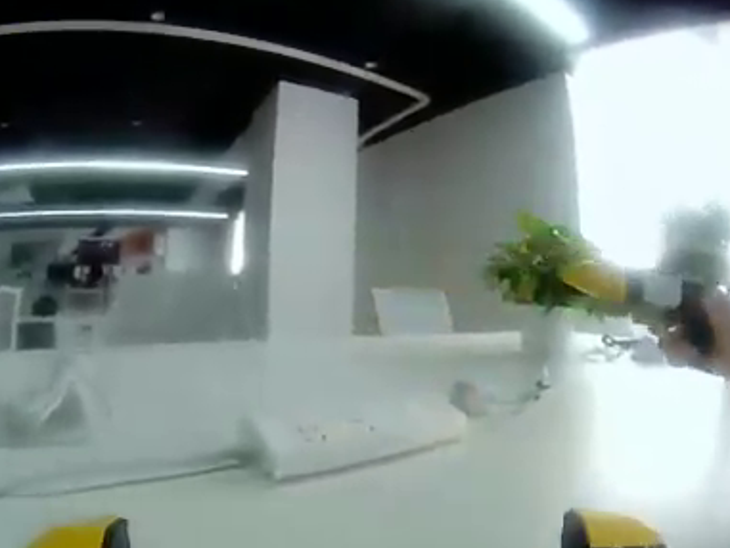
Operator: How far is point <437, 418> from me, looking through this camera (meters)? A rough figure will do.
Robot: The range from the camera to point <437, 418> is 0.3 meters.
Operator: Give me the depth of point <204, 248>. Use meters. A rough figure will do.
Robot: From the look of it, point <204, 248> is 4.0 meters from the camera.
Operator: Would you say point <525, 184> lies more than 5.8 meters from where the camera is?
Robot: Nope
Operator: Estimate how far point <525, 184> lies from point <604, 412> in the physical scene. Use meters. A rough figure will do.
Robot: The distance from point <604, 412> to point <525, 184> is 2.2 meters.
Operator: I'd like the distance from the camera to point <332, 227>. Use meters. A rough figure will do.
Robot: From the lens, point <332, 227> is about 3.1 meters away.
Operator: what's the real distance point <524, 426> to point <204, 248>
Use meters. A rough figure will do.
Robot: The vector from point <524, 426> to point <204, 248> has a length of 4.1 meters.
Operator: Please tell me the depth of point <604, 412> as seen from the camera. Use meters. A rough figure will do.
Robot: The estimated depth of point <604, 412> from the camera is 0.4 meters.
